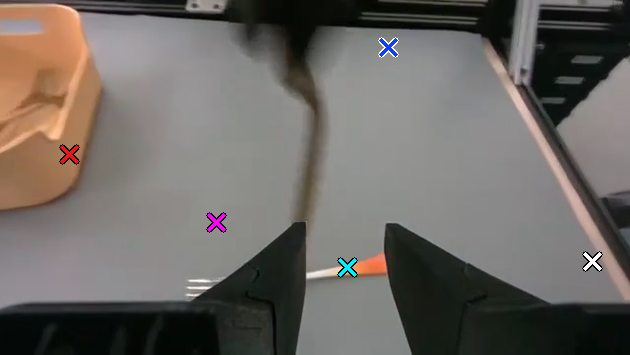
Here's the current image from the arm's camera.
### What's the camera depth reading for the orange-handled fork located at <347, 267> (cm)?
About 25.9 centimeters.

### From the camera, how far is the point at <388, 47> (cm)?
About 43.8 centimeters.

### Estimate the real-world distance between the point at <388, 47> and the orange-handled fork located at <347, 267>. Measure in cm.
About 31.8 centimeters.

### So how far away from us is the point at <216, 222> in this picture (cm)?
About 27.7 centimeters.

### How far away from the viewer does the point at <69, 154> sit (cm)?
About 27.4 centimeters.

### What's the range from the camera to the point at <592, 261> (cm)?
About 27.7 centimeters.

